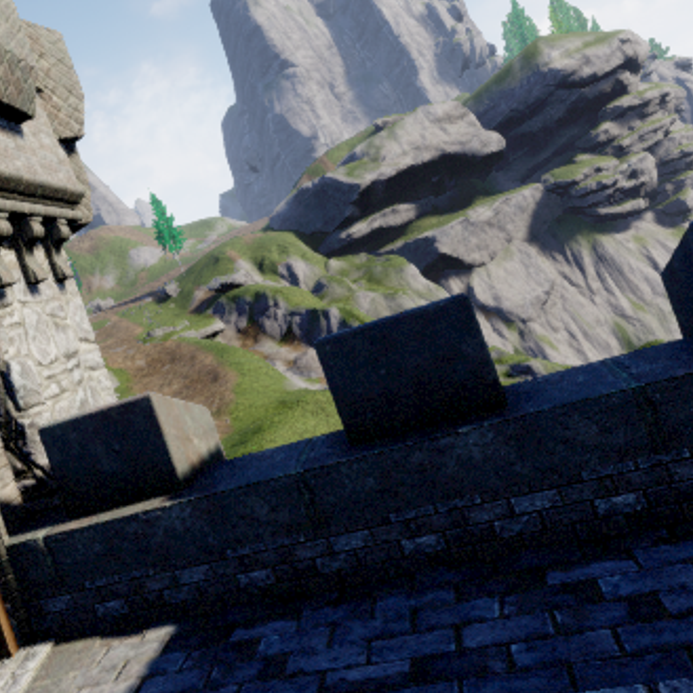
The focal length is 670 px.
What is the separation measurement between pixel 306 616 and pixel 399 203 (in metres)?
75.3

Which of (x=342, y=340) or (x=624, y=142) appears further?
(x=624, y=142)

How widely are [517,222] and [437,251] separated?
11.1 m

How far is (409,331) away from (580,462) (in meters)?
1.58

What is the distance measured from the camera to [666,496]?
5672 millimetres

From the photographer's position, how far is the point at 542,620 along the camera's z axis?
4987 millimetres

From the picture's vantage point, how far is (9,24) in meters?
7.53

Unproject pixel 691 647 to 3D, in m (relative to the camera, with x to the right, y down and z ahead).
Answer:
(1.84, 1.62, 4.41)

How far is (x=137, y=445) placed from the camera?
6.41 meters

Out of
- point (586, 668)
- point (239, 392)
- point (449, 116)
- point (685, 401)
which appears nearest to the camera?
point (586, 668)

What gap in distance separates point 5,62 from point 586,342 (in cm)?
7362

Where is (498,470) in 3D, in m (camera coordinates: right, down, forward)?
(1.12, 0.93, 5.77)

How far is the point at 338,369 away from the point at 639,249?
8227 cm

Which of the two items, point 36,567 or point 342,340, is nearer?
point 342,340

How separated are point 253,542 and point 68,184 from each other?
6.36 meters

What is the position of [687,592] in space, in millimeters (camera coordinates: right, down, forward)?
(2042, 1478, 4893)

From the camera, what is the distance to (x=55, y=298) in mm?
9025

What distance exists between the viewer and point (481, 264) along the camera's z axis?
3022 inches

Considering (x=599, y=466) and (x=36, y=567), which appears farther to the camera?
(x=36, y=567)

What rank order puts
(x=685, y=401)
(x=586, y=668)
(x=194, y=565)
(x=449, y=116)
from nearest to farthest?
1. (x=586, y=668)
2. (x=685, y=401)
3. (x=194, y=565)
4. (x=449, y=116)

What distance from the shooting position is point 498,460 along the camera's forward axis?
575 centimetres

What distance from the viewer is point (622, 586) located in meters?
5.11

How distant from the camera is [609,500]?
5725 millimetres
